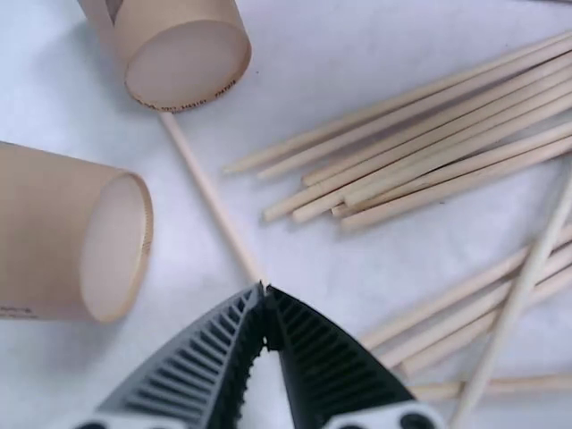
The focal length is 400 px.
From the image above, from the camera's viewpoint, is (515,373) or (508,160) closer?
(515,373)

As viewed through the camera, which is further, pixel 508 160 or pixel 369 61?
pixel 369 61

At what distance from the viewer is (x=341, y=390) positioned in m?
0.083

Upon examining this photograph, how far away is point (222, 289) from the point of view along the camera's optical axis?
160mm

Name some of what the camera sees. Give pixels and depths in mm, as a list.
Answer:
- lone stick (210,201): 172 mm

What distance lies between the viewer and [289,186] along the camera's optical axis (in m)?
0.170

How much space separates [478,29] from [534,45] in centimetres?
2.5

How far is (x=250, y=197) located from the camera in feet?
0.559

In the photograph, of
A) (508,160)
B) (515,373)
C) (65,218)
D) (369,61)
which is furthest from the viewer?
(369,61)

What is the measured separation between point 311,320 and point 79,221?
0.233 ft

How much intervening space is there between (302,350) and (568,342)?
0.340ft

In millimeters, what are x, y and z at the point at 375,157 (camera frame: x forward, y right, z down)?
(164, 37, -23)

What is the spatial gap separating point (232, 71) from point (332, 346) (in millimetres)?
125

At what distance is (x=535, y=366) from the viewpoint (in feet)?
0.452

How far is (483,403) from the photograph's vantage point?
13.6 cm

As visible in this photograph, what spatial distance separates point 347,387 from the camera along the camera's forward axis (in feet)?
0.274

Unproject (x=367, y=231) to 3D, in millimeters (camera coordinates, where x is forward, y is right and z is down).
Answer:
(160, 32, 7)

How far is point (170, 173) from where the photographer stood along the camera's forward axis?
179 millimetres
